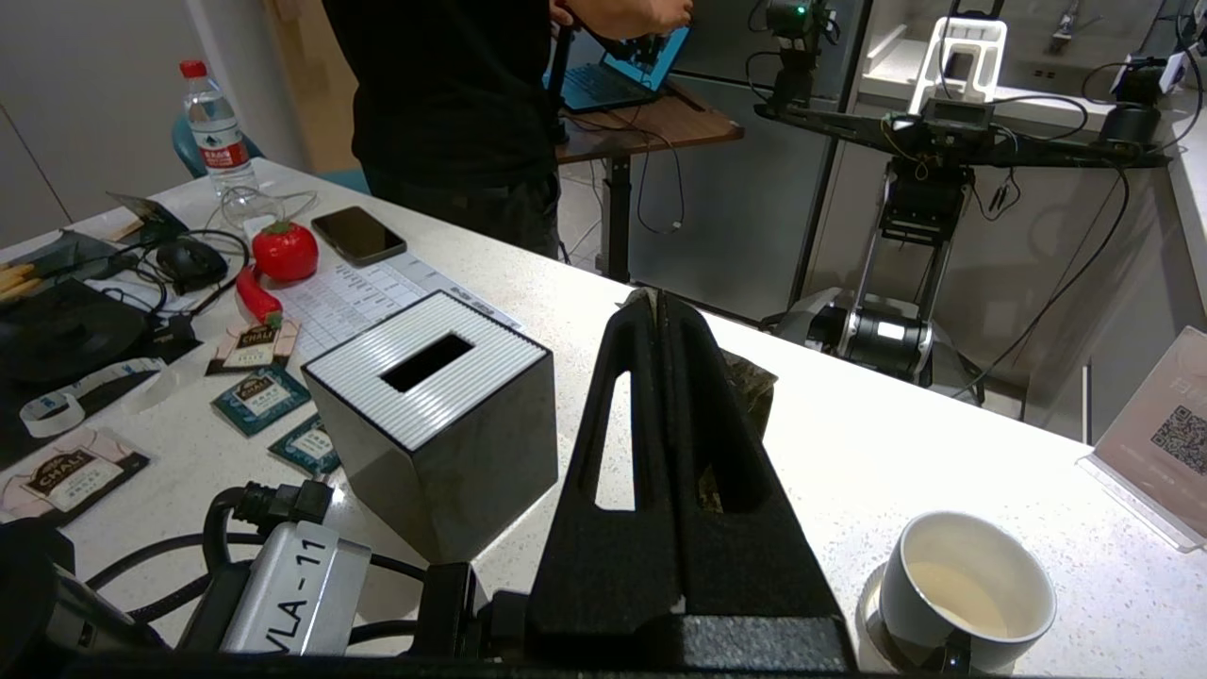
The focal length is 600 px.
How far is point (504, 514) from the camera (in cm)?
50.7
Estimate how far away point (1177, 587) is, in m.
0.462
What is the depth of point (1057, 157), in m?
1.162
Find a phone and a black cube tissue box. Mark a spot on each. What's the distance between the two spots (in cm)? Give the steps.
Phone: at (358, 235), depth ~ 91.2 cm
Black cube tissue box: at (434, 421), depth ~ 40.8 cm
Offset in the image plane ~ 33.5 cm
Depth offset = 91.2 - 40.8 = 50.4 cm
Straight-line distance = sqrt(offset in the image plane**2 + depth offset**2) = sqrt(33.5**2 + 50.4**2) = 60.5 cm
